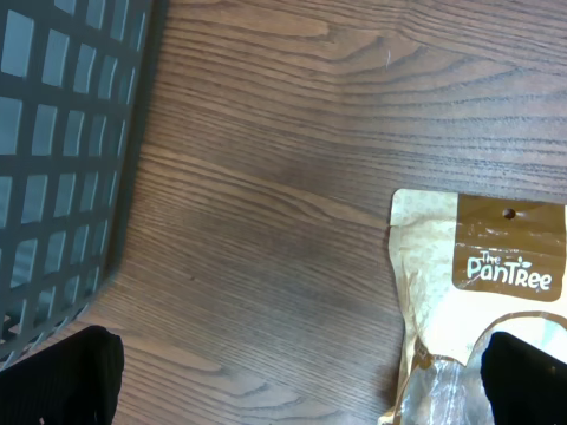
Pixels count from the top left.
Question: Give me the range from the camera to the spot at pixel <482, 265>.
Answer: ~24.4 cm

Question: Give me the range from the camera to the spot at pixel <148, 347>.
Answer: ~34.2 cm

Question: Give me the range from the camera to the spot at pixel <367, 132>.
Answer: ~27.7 cm

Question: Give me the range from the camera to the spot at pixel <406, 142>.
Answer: ~27.2 cm

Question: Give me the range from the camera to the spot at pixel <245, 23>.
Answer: ~29.0 cm

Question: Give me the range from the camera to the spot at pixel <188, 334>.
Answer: ~33.1 cm

